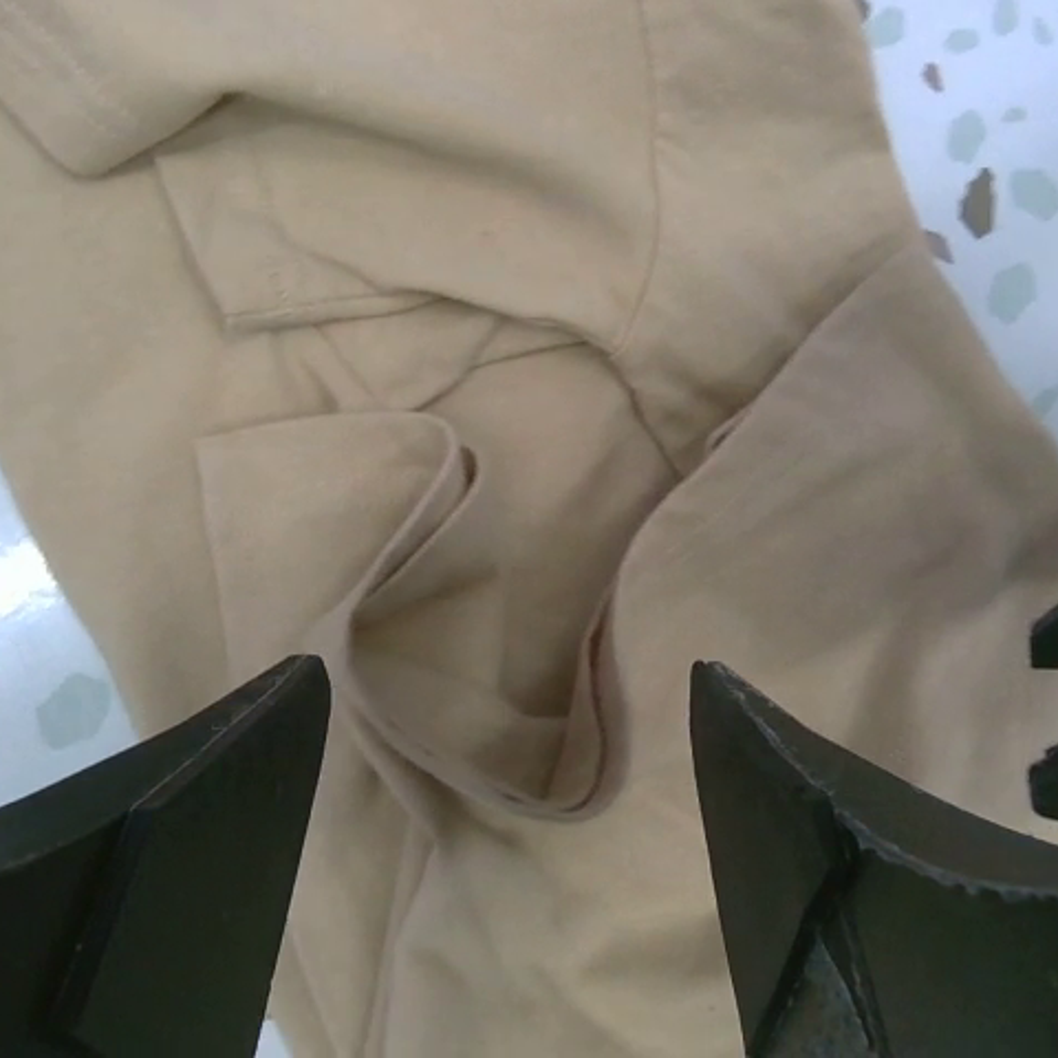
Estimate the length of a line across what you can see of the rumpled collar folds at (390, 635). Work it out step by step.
Physical size: about 10.3 cm
Opposite edges: (286, 421), (470, 797)
Size in pixels = sqrt((470 - 286)^2 + (797 - 421)^2) = 419 px
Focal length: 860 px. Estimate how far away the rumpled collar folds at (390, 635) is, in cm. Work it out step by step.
Depth = focal length * physical size / size in pixels = 860 * 10.3 / 419 = 21.1 cm
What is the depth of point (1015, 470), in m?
0.234
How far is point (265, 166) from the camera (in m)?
0.211
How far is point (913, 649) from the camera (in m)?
0.237
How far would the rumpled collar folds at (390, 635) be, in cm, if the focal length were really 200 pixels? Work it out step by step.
Depth = focal length * physical size / size in pixels = 200 * 10.3 / 419 = 4.9 cm
